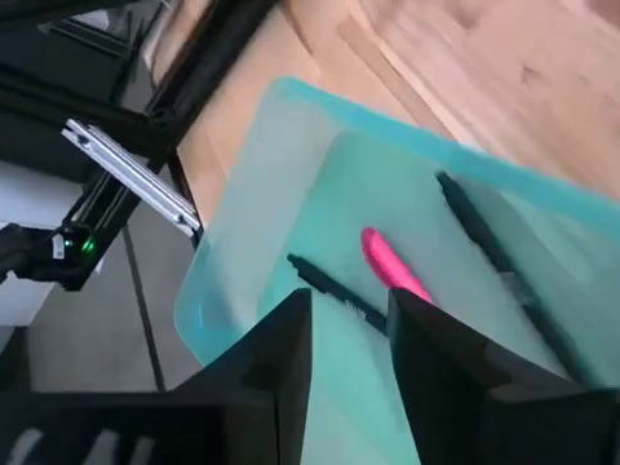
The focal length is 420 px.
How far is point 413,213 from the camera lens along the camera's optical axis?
0.257m

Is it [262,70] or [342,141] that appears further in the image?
[262,70]

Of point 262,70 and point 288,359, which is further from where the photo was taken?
point 262,70

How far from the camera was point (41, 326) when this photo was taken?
10.718ft

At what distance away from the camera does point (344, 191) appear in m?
0.296

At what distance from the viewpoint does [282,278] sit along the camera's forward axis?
0.326m

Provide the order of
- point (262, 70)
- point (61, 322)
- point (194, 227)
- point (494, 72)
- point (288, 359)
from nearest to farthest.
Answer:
point (288, 359) → point (494, 72) → point (262, 70) → point (194, 227) → point (61, 322)

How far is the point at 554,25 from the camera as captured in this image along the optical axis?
0.219 metres

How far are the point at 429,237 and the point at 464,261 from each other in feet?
0.085

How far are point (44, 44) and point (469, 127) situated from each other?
113.37 inches

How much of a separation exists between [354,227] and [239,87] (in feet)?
0.680

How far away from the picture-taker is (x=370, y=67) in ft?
0.985

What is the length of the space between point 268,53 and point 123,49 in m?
2.988

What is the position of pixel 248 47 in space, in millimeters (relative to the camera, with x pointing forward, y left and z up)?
(405, 59, 180)

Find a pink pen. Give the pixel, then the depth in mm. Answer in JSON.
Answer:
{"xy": [392, 269], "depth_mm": 255}

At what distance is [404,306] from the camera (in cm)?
9.1

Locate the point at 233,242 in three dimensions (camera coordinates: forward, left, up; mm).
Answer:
(301, 55, -7)

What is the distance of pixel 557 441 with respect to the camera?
0.145 ft
